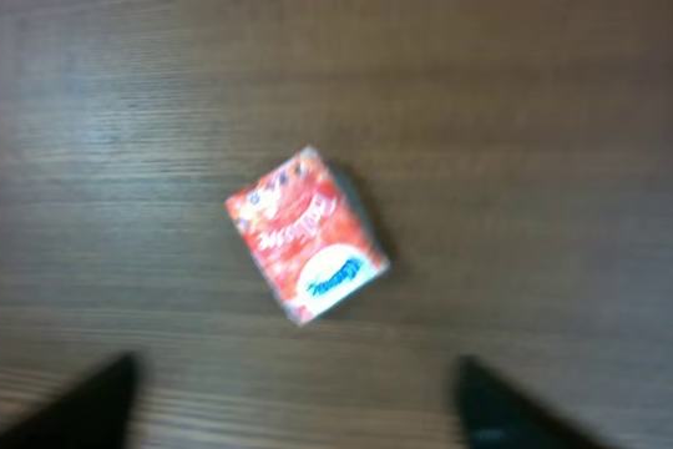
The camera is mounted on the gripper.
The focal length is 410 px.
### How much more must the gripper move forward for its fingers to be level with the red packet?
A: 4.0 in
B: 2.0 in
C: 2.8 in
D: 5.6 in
A

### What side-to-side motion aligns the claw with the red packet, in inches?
right: 0.3 in

